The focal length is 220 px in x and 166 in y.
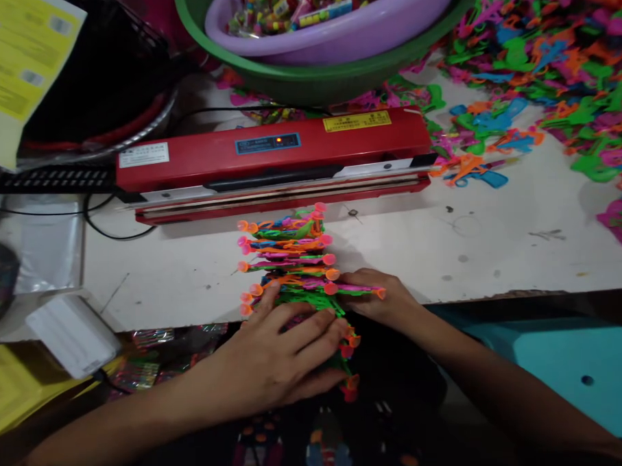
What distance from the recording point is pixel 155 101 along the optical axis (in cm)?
29.4

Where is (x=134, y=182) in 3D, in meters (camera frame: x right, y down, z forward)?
(-0.247, -0.094, 0.285)

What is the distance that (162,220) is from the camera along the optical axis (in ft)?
1.016

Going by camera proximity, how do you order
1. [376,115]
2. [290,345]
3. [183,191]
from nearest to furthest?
1. [290,345]
2. [183,191]
3. [376,115]

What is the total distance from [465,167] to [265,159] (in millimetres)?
329

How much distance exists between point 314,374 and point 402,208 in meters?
0.324

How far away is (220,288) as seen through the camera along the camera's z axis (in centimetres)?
33.9

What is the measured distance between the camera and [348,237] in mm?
364

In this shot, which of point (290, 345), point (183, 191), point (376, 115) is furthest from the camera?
point (376, 115)

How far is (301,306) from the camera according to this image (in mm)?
199

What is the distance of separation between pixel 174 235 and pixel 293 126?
0.972 feet

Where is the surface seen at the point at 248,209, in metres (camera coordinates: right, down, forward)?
(-0.094, -0.046, 0.315)

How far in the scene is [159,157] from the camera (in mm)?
286

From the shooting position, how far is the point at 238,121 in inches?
15.66

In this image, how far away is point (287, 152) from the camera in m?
0.294

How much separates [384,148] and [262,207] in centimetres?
20.0

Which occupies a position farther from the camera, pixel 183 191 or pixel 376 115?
pixel 376 115

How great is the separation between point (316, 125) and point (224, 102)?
246 millimetres

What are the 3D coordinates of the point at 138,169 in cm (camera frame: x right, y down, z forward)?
(-24.0, -11.7, 28.5)

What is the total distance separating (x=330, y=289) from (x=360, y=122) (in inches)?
11.40

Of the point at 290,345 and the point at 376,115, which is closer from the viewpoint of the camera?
the point at 290,345

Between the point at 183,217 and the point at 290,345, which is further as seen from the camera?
the point at 183,217

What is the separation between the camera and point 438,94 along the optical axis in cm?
40.3
